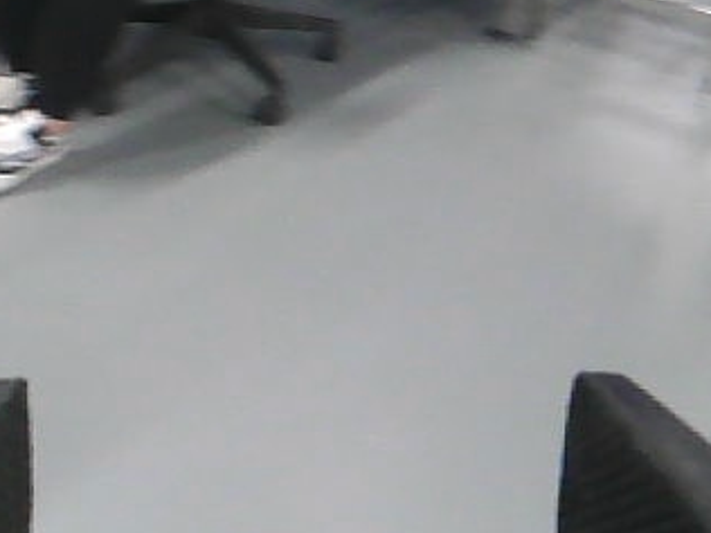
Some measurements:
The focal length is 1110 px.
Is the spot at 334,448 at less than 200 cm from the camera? Yes.
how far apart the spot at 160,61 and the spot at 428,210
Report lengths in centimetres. 86.3 cm or so.
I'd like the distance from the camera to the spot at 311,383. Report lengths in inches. 67.1 in or so.
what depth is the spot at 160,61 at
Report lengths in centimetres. It's about 261.6 cm away.
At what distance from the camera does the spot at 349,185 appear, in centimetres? It's 219.1 cm away.
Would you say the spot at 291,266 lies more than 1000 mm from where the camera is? Yes.
